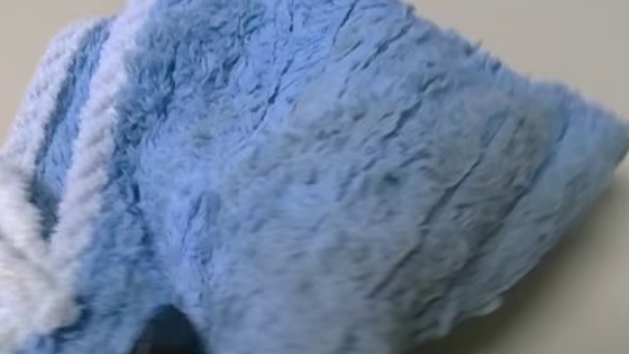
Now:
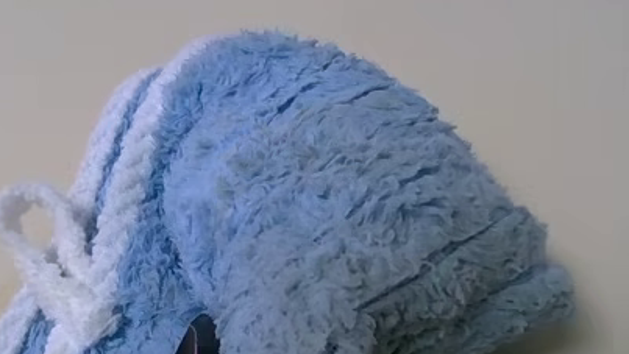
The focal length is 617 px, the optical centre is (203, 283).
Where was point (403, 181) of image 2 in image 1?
moved
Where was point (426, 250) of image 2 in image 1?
moved
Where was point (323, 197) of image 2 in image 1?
moved
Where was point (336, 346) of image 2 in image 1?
moved
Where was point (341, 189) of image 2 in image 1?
moved
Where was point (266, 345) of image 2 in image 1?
moved
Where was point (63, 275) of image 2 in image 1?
moved
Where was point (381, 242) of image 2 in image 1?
moved
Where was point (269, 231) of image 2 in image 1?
moved
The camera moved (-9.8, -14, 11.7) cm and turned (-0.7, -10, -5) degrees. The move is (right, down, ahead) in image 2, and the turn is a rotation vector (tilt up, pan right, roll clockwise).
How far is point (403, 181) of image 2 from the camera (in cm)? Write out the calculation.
Same point in image 1: it moved, so can't triangulate
Estimated depth: about 10.2 cm
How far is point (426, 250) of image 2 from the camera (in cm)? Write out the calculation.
Same point in image 1: it moved, so can't triangulate
Estimated depth: about 9.9 cm
